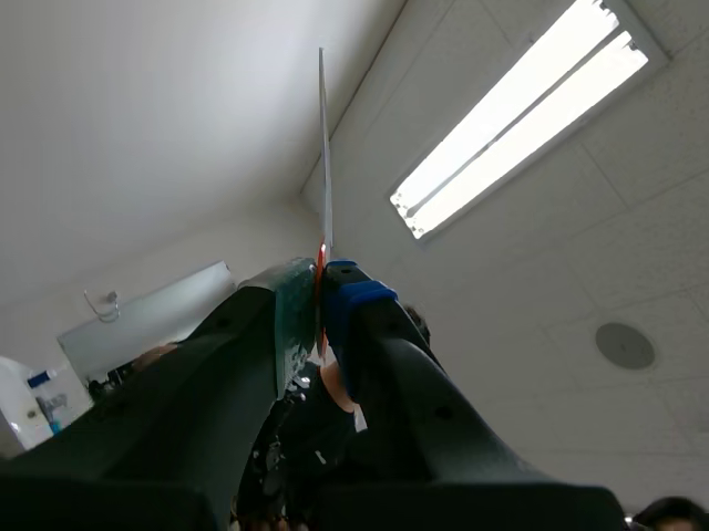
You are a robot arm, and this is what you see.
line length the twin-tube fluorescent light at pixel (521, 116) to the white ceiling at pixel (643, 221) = 0.5m
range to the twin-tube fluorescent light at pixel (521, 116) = 1.4m
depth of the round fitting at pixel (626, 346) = 1.5m
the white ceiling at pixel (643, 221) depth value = 1.3m
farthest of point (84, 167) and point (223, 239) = point (223, 239)
